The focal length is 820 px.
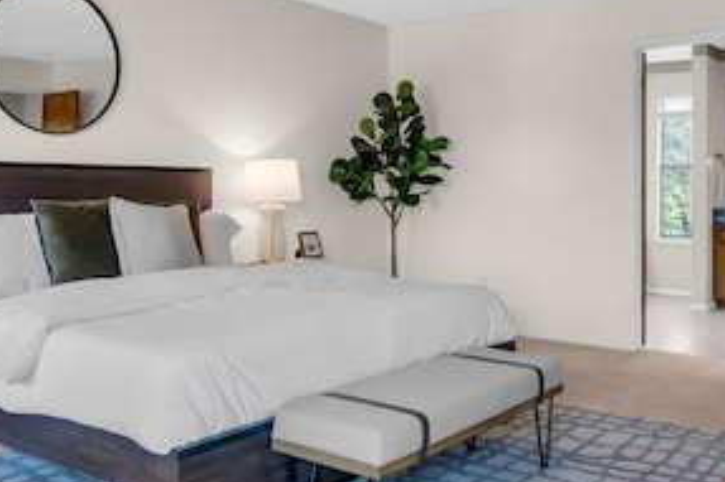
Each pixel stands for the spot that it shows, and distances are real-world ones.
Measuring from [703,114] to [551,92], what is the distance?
260 centimetres

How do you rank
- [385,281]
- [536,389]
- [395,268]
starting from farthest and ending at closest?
[395,268] → [385,281] → [536,389]

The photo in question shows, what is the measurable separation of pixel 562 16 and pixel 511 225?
1.60 metres

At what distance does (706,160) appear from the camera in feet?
25.6

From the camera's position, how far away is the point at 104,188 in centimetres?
462

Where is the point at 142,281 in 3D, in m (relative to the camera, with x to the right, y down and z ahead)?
(-0.91, 0.17, 3.44)

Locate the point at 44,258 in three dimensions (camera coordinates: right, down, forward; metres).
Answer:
(-1.49, 0.08, 3.90)

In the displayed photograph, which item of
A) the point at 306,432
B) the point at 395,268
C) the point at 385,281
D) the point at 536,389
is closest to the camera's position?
the point at 306,432

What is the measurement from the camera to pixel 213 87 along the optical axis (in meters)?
5.35

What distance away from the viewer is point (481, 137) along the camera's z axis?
641 cm

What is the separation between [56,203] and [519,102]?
354cm

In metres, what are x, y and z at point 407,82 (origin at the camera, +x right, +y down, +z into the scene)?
(0.37, -1.26, 6.45)

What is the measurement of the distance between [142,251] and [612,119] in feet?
11.2

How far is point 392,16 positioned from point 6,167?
11.2 feet

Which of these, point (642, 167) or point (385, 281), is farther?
point (642, 167)

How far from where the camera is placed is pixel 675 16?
5.42m

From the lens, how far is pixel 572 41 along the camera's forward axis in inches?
232

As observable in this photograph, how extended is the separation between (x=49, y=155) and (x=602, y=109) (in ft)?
12.0

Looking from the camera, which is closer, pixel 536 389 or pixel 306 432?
pixel 306 432

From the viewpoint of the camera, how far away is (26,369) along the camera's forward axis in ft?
9.16

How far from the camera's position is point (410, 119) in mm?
6551

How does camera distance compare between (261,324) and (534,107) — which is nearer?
(261,324)

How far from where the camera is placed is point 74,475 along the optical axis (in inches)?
129
